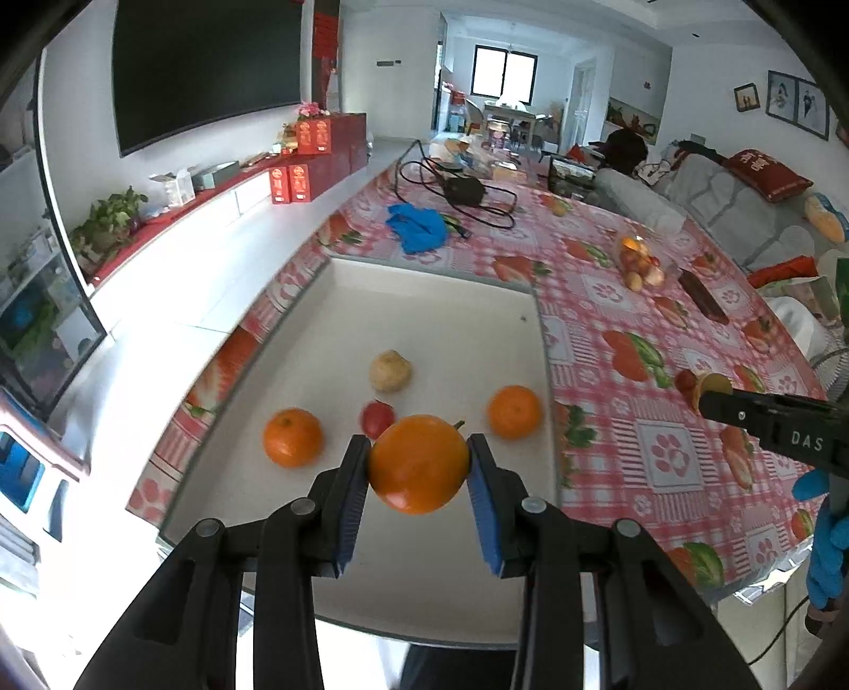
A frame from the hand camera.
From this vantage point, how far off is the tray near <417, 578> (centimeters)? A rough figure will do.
That's 15 centimeters.
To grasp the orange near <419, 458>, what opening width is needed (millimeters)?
That'd be about 32 millimeters.
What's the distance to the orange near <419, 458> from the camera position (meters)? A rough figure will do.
Maybe 0.10 meters.
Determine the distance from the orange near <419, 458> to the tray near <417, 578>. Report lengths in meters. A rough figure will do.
It's about 0.10 meters.
